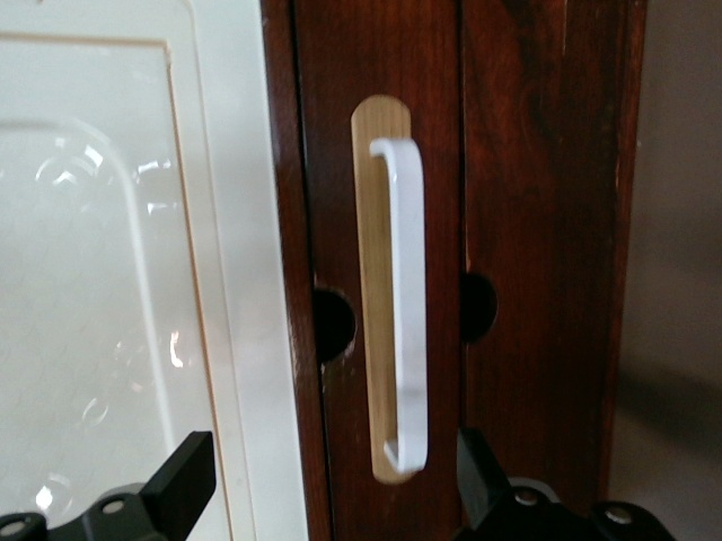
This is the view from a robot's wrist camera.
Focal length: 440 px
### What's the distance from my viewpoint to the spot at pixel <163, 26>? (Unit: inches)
Close to 7.0 in.

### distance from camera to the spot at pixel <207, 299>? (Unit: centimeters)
Looks like 20.7 cm.

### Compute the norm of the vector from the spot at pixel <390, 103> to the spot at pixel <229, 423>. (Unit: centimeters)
Looks like 17.8 cm.

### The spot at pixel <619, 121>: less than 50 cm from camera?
yes

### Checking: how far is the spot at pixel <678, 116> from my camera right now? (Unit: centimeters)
22.6 cm.

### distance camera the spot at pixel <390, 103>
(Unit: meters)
That's 0.205 m.

